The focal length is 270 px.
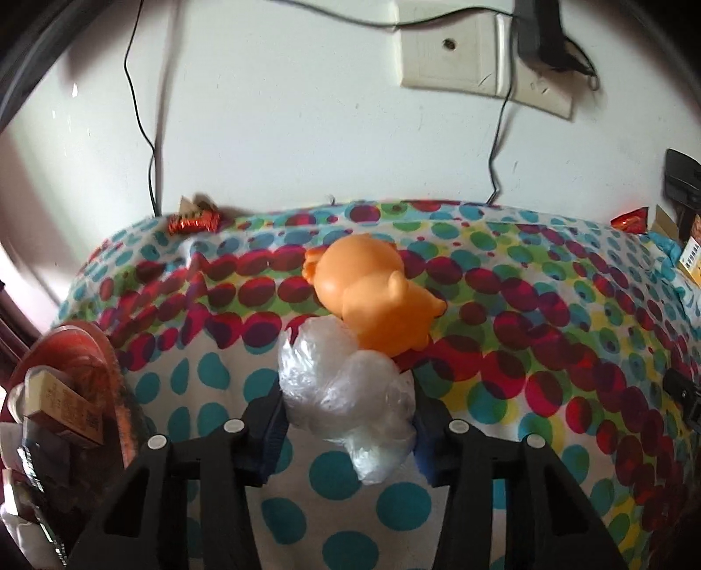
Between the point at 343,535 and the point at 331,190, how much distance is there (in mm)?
277

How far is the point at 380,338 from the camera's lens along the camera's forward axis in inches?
4.75

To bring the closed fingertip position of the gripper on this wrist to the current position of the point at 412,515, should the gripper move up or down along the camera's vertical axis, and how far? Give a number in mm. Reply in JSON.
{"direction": "down", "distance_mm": 62}

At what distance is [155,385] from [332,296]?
0.458 ft

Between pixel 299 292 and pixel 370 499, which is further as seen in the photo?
pixel 299 292

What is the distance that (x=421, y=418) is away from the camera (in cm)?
8.4

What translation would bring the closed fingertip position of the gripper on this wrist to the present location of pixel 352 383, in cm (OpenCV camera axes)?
(0.3, -0.7, -3.9)

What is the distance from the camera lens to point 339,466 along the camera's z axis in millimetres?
112

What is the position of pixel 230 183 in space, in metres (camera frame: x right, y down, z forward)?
(-0.124, -0.128, 0.251)

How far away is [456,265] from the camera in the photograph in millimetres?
191

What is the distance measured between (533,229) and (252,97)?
0.975ft

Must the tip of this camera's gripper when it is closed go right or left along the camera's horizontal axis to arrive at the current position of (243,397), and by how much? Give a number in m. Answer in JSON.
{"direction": "left", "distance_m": 0.058}

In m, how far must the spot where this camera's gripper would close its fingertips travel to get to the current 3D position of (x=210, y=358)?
0.08

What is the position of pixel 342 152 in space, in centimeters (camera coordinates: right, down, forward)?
(-0.3, -14.0, 22.5)

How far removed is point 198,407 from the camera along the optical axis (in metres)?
0.12

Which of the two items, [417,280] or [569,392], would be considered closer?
[569,392]

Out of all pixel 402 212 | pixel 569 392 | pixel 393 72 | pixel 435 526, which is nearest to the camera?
pixel 435 526

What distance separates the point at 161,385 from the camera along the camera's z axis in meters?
0.15

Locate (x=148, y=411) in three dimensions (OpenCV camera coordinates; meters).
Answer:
(-0.131, 0.072, 0.133)

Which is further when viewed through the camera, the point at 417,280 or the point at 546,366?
the point at 417,280

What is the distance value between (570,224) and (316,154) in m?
0.29

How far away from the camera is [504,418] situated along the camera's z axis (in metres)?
0.12

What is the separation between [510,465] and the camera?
0.196 ft

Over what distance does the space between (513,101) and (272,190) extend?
258 millimetres

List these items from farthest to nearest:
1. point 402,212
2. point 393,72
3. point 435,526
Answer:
point 402,212
point 393,72
point 435,526

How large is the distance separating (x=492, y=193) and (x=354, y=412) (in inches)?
10.26

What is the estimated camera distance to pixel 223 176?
24.5 cm
